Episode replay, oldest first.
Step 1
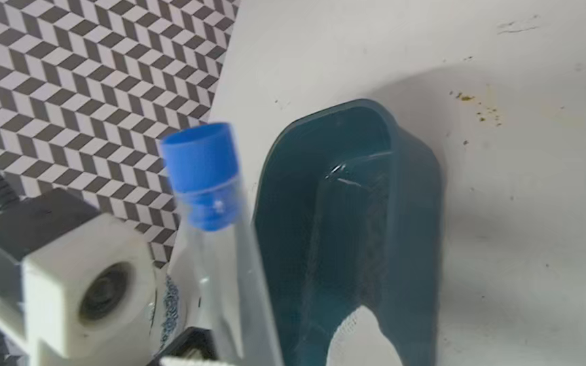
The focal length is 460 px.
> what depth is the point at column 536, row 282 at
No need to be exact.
Depth: 10 inches.
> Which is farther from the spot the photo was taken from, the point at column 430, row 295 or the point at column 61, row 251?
Looks like the point at column 430, row 295.
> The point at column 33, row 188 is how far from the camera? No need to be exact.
Estimated at 24 inches.
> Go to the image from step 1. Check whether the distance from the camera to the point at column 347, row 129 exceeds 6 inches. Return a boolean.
true
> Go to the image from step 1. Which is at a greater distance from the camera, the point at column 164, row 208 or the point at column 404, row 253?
It's the point at column 164, row 208.
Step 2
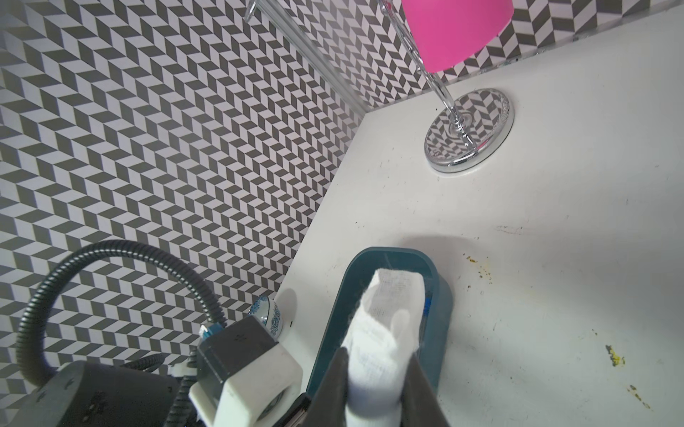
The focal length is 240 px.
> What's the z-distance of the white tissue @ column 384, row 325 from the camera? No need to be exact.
The camera is 3 inches from the white tissue @ column 384, row 325.
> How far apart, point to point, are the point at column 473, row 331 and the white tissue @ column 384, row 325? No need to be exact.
Around 10 inches, point to point.
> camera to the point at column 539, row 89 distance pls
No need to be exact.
About 14 inches.
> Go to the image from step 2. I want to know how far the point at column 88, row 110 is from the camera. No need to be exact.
Close to 17 inches.
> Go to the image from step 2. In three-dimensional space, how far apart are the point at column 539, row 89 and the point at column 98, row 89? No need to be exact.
About 29 inches apart.
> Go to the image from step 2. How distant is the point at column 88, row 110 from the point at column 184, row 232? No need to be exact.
10 inches
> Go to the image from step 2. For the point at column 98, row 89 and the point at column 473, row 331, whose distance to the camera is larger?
The point at column 98, row 89 is more distant.
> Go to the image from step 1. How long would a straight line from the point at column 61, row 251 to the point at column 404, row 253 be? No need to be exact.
Looks like 8 inches.
